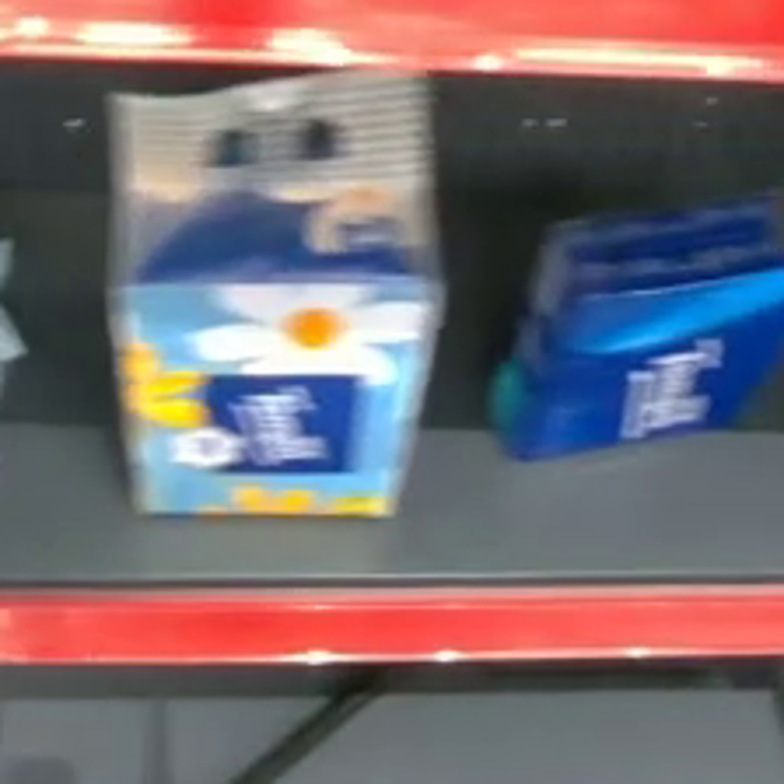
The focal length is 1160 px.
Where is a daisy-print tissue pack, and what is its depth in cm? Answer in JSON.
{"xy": [278, 299], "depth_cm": 48.8}
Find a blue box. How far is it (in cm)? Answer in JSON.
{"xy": [666, 302], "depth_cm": 56.6}
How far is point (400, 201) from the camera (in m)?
0.508
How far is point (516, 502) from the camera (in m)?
0.645
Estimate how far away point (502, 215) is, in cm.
77.1
